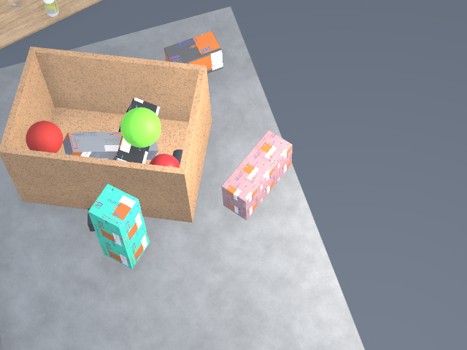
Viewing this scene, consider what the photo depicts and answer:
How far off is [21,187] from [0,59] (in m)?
1.424

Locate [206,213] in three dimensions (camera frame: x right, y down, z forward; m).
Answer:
(-0.058, 0.083, 2.149)

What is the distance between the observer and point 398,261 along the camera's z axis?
3017 millimetres

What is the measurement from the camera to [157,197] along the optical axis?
205.8 centimetres

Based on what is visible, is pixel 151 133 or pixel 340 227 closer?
pixel 151 133

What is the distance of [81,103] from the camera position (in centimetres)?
225.8

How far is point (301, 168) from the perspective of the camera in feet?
10.440

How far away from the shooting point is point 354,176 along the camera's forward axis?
10.373 feet

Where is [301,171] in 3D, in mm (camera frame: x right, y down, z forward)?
(219, -11, 3176)

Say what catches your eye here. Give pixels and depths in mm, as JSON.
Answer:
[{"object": "box", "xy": [257, 175], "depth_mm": 2085}]

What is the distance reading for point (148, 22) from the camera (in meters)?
3.478

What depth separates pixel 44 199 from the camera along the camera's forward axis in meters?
2.151

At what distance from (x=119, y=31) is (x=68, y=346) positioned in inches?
66.20

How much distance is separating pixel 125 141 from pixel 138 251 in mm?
231

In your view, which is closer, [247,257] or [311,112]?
[247,257]

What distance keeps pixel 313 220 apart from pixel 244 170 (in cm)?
18.8

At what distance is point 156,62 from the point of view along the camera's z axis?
6.806ft

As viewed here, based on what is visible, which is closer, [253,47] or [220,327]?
[220,327]
